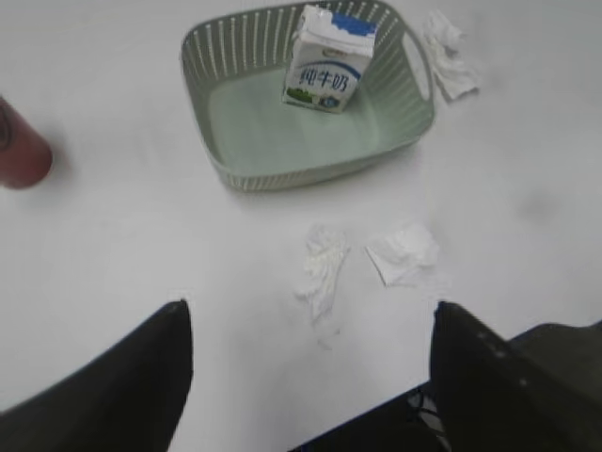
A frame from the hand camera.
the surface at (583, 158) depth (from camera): 20 in
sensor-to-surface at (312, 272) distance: 17 in
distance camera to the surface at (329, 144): 19 in
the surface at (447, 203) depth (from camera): 19 in
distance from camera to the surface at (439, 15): 21 in
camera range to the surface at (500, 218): 19 in
